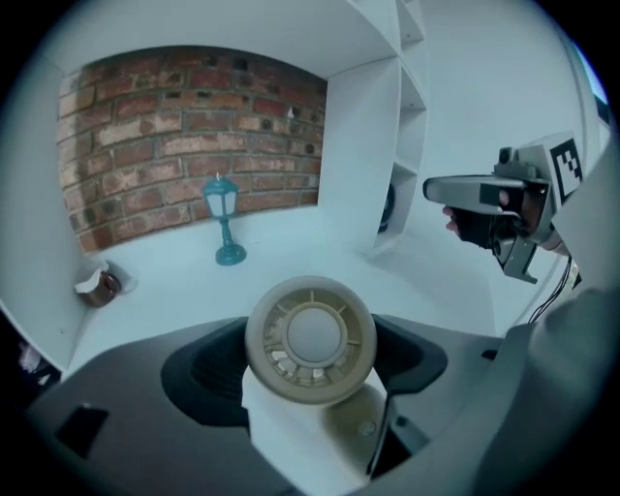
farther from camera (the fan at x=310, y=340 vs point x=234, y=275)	point x=234, y=275
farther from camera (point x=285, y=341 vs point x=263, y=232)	point x=263, y=232
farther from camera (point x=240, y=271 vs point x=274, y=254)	point x=274, y=254
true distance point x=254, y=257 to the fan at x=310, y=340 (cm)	31.7
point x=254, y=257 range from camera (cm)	36.2
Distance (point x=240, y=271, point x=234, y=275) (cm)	1.6
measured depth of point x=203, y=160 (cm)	30.9
